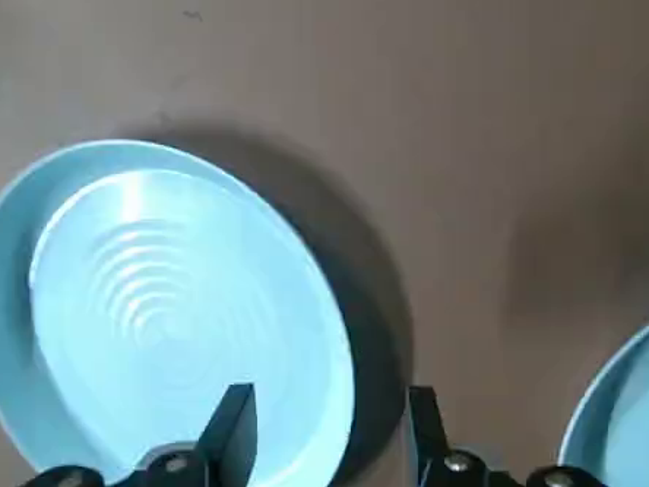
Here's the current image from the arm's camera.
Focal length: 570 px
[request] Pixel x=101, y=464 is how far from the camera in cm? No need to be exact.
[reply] In this image, the depth of pixel x=101, y=464 is roughly 29cm.
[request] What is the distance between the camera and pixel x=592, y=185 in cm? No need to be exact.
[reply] Pixel x=592, y=185 lies at roughly 19cm from the camera.
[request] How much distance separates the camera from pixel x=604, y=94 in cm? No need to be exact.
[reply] The distance between the lens and pixel x=604, y=94 is 18cm.
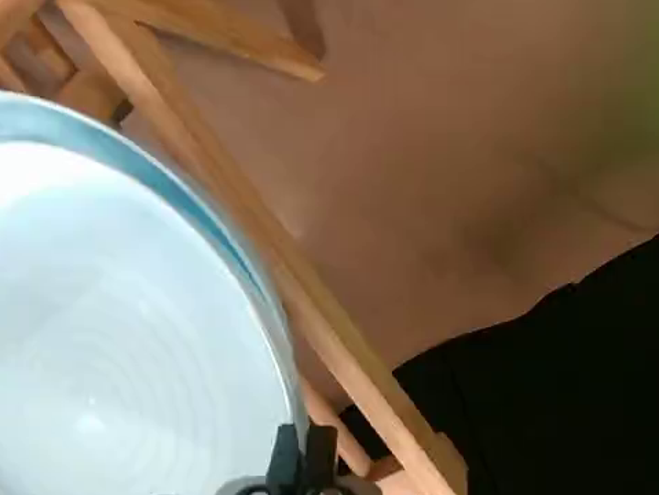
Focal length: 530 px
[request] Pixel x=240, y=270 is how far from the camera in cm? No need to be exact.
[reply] In this image, the depth of pixel x=240, y=270 is roughly 15cm.
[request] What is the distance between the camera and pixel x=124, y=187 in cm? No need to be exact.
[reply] Pixel x=124, y=187 lies at roughly 16cm from the camera.
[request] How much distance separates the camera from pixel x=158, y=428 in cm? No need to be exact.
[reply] The distance between the lens and pixel x=158, y=428 is 18cm.
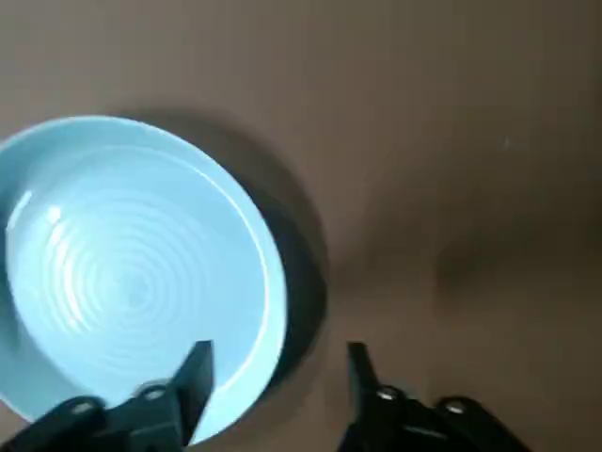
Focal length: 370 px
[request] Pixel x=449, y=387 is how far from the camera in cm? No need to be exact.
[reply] In this image, the depth of pixel x=449, y=387 is roughly 20cm.
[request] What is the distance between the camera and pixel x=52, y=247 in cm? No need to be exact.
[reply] Pixel x=52, y=247 lies at roughly 20cm from the camera.
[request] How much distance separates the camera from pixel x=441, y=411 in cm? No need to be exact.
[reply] The distance between the lens and pixel x=441, y=411 is 10cm.
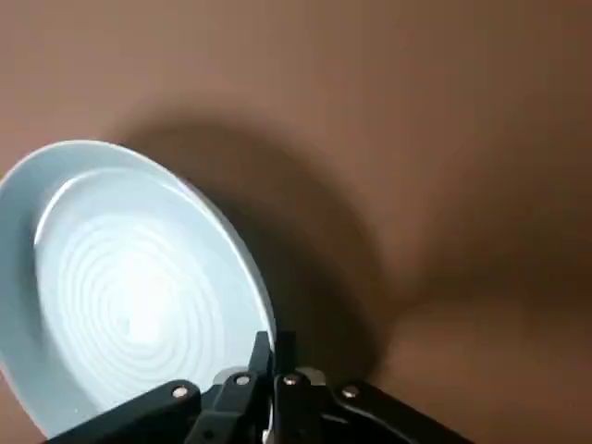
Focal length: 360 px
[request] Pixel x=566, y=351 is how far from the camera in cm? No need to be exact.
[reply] In this image, the depth of pixel x=566, y=351 is roughly 14cm.
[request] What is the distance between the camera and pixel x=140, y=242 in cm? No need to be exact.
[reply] Pixel x=140, y=242 lies at roughly 17cm from the camera.
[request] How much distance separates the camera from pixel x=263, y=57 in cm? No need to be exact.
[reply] The distance between the lens and pixel x=263, y=57 is 14cm.
